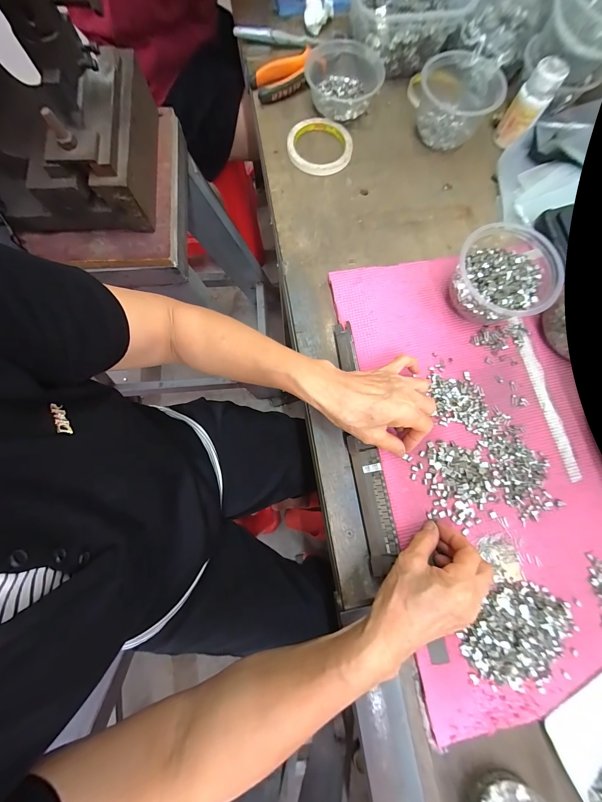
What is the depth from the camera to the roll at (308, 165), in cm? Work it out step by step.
Edge pixels: (286, 147), (353, 147)
Physical size across the view ≈ 10.1 cm
Apparent size = 353 - 286 = 67 px
Focal length ≈ 280 px
Distance = focal length × physical size / apparent size = 280 × 10.1 / 67 = 42.2 cm
